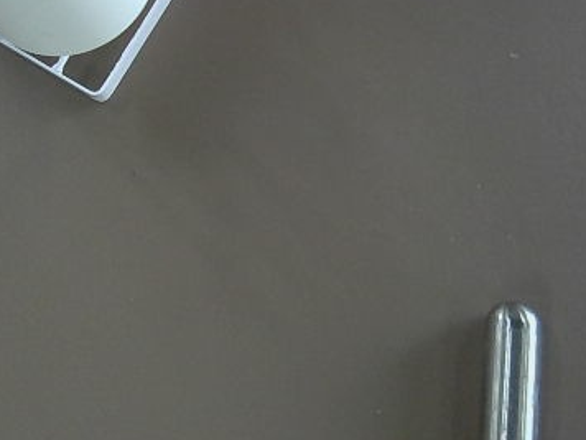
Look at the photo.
the surface at column 145, row 177 z distance from camera: 371 mm.
the surface at column 570, row 78 distance from viewpoint: 377 mm.
the surface at column 430, row 425 depth from viewpoint: 362 mm.
